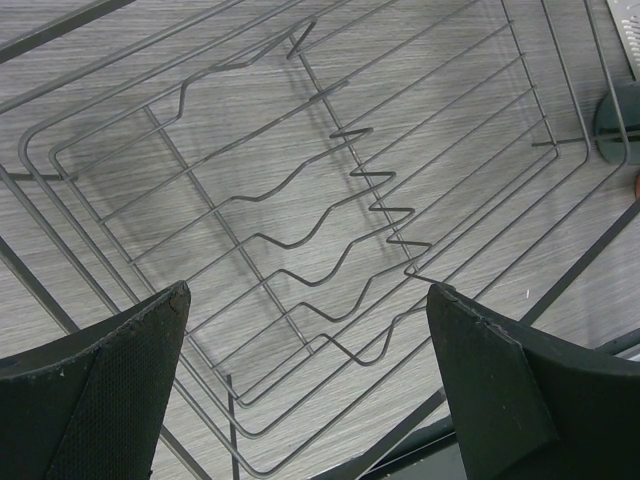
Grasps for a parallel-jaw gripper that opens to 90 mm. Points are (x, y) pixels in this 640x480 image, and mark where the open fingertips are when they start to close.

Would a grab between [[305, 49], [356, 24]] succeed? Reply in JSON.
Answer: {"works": false, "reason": "finger_hits_object"}

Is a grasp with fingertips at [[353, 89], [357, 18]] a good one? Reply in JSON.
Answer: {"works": false, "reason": "misses"}

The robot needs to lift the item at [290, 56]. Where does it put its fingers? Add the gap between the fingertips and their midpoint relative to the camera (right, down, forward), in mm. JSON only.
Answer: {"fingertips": [[290, 21], [316, 53]], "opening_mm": 25, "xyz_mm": [-11, -134, 255]}

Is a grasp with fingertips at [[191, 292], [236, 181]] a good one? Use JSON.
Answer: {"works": true}

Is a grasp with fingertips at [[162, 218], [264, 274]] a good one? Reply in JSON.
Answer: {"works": false, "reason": "finger_hits_object"}

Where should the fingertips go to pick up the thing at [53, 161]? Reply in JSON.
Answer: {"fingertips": [[167, 283], [264, 213]]}

